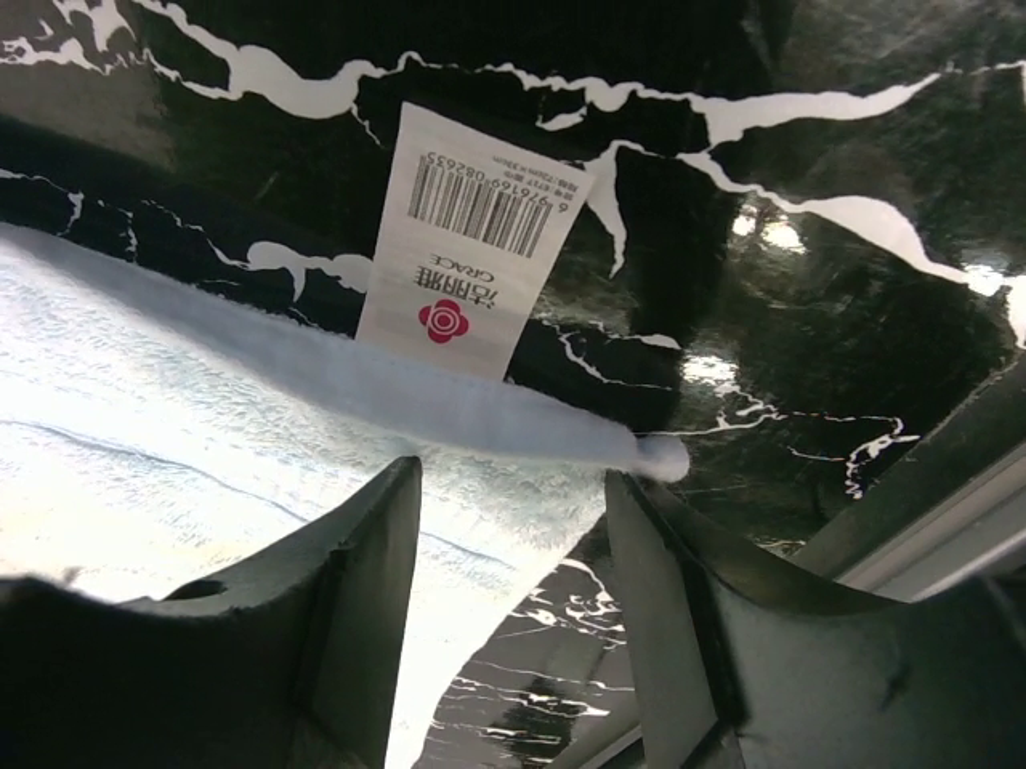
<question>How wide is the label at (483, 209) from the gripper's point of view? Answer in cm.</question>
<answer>I'd say 3.0 cm.</answer>
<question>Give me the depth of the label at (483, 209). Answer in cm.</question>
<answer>I'd estimate 10.3 cm.</answer>
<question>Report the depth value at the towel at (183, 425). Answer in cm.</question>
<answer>15.0 cm or so.</answer>
